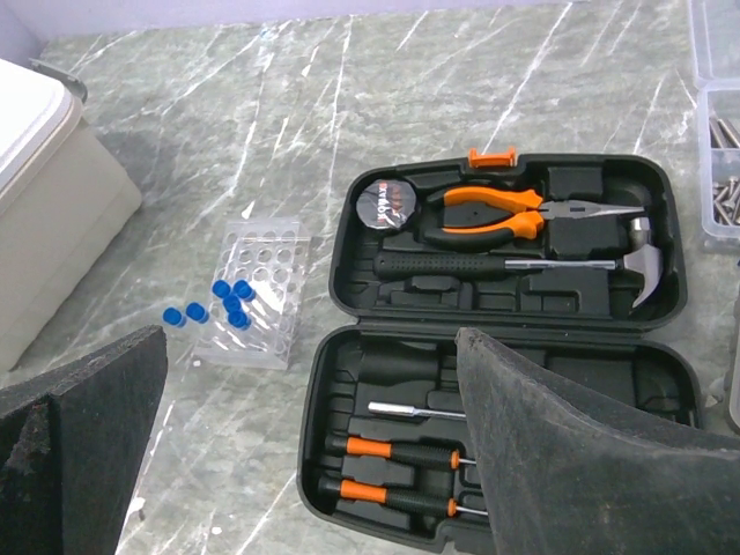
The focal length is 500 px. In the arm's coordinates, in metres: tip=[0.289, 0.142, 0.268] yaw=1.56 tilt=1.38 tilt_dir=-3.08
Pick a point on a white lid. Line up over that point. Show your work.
White lid: at (0, 130)
Spot straight below the gripper: (430, 455)
Gap right in the picture: about -0.342 m
Gap up in the picture: about 0.274 m
Picture right, in the arm's axes = (cos(yaw), sin(yaw)) = (cos(1.56), sin(1.56)) = (0.011, 1.000)
Picture up, in the arm's axes = (-sin(yaw), cos(yaw)) = (-1.000, 0.011)
Move = gap right * picture right + gap up * picture up = -0.342 * (0.011, 1.000) + 0.274 * (-1.000, 0.011) = (-0.278, -0.339) m
New position = tip + move = (0.289, 0.142) + (-0.278, -0.339) = (0.011, -0.197) m
Length of the move = sqrt((-0.278)^2 + (-0.339)^2) = 0.438 m
Already lined up (within 0.02 m)? 0.438 >= 0.02, so no
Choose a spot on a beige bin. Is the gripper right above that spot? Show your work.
Beige bin: at (44, 197)
Spot straight below the gripper: (430, 455)
Gap right in the picture: about -0.322 m
Gap up in the picture: about 0.229 m
Picture right, in the arm's axes = (cos(yaw), sin(yaw)) = (cos(1.56), sin(1.56)) = (0.011, 1.000)
Picture up, in the arm's axes = (-sin(yaw), cos(yaw)) = (-1.000, 0.011)
Move = gap right * picture right + gap up * picture up = -0.322 * (0.011, 1.000) + 0.229 * (-1.000, 0.011) = (-0.233, -0.319) m
New position = tip + move = (0.289, 0.142) + (-0.233, -0.319) = (0.056, -0.177) m
Length of the move = sqrt((-0.233)^2 + (-0.319)^2) = 0.395 m
Lined up (within 0.02 m)? 0.395 >= 0.02, so no
